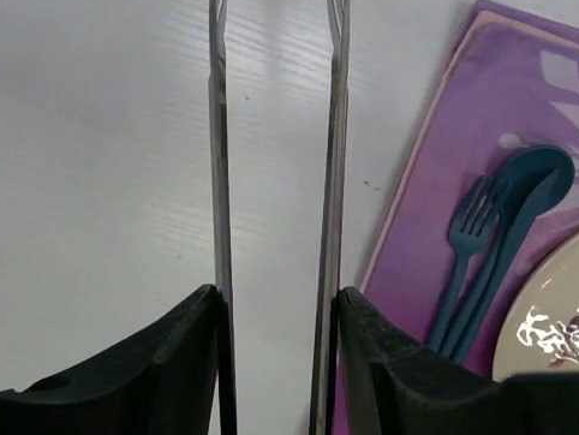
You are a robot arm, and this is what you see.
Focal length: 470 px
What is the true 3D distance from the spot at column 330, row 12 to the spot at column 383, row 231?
approx 121 millimetres
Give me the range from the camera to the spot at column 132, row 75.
I'd estimate 266 millimetres.
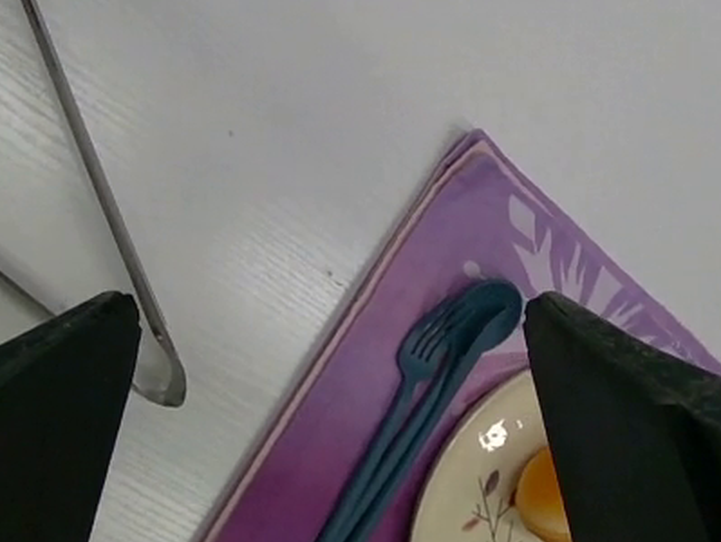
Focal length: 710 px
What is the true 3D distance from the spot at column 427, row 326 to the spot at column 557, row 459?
approx 232 millimetres
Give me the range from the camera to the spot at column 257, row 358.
I'd estimate 333 millimetres.
